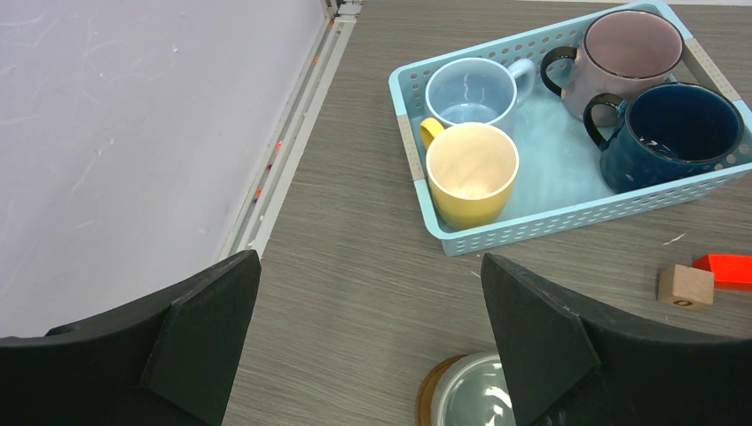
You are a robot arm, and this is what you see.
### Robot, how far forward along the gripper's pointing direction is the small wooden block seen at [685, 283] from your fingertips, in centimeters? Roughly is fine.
Around 9 cm.

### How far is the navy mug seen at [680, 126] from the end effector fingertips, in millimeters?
Around 389 mm.

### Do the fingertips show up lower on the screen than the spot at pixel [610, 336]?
No.

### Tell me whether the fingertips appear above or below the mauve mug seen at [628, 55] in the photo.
Below.

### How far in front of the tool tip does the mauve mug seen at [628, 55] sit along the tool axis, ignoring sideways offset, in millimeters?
Around 280 mm.

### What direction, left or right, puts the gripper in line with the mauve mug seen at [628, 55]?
Right.

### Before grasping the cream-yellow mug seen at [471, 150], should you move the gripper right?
Yes.

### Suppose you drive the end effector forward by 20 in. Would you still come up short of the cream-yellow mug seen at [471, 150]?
No.

